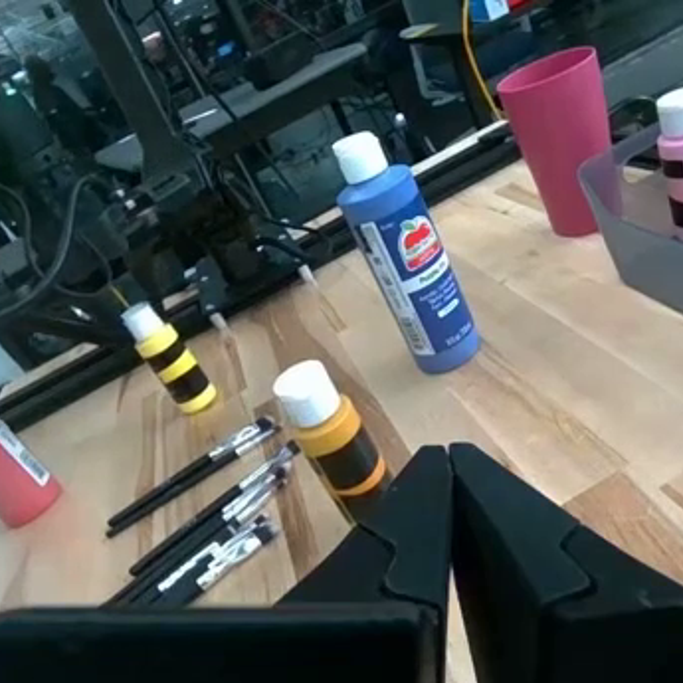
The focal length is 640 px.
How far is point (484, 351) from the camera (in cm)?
45.2
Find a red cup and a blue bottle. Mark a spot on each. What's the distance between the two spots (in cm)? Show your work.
Red cup: pixel (551, 92), depth ≈ 46.1 cm
Blue bottle: pixel (379, 198), depth ≈ 38.4 cm
Gap across the image ≈ 15.6 cm
Depth gap = 46.1 - 38.4 = 7.7 cm
Distance = √(gap across the image² + depth gap²) = √(15.6² + 7.7²) = 17.4 cm
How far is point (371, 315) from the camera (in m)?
0.57
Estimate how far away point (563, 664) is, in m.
0.06
